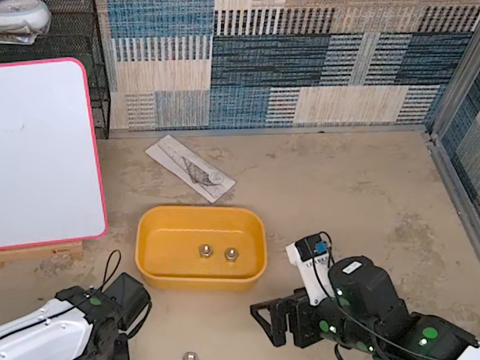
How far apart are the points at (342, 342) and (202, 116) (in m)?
0.698
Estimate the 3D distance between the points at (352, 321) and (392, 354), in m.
0.059
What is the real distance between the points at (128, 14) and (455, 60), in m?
0.721
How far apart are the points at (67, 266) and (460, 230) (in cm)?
81.2
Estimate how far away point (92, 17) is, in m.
0.979
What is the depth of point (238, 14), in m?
1.033
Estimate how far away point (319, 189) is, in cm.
112.0
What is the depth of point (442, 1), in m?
1.018
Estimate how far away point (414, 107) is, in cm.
122.7
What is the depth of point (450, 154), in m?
1.220
